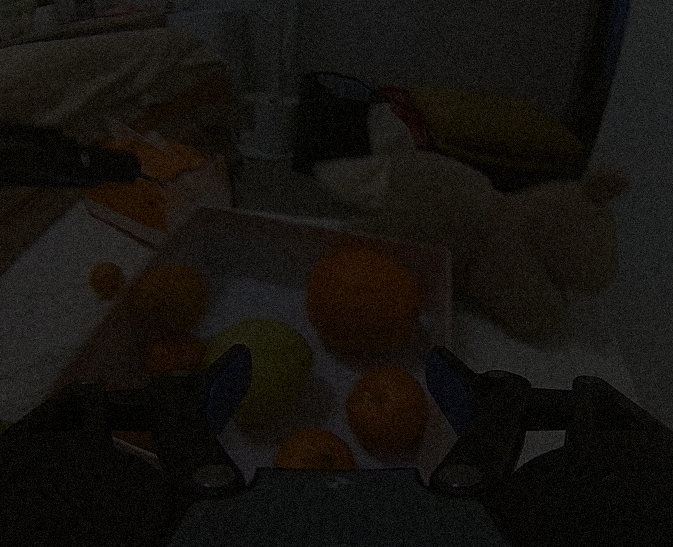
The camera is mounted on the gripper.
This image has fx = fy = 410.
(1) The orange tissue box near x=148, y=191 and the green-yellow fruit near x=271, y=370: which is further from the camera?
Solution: the orange tissue box
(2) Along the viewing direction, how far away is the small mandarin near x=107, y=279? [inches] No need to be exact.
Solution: 12 inches
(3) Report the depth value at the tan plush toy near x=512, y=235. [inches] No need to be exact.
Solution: 11 inches
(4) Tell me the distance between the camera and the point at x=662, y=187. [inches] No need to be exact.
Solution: 20 inches
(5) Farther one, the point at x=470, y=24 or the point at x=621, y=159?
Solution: the point at x=470, y=24
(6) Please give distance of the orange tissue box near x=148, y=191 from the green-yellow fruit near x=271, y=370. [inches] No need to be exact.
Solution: 8 inches
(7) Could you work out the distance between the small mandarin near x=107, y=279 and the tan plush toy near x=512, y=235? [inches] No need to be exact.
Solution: 13 inches
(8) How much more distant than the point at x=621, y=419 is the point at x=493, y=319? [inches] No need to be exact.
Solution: 10 inches
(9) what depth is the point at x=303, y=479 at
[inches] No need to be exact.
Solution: 2 inches
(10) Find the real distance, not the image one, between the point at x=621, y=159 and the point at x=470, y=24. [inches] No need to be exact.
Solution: 44 inches
